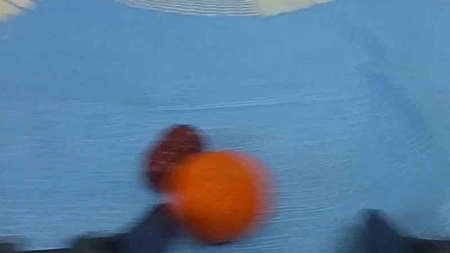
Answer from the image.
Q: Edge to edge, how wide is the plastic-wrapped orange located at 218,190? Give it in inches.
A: 1.3 inches.
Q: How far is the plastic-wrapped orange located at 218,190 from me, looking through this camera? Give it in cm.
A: 13.7 centimeters.
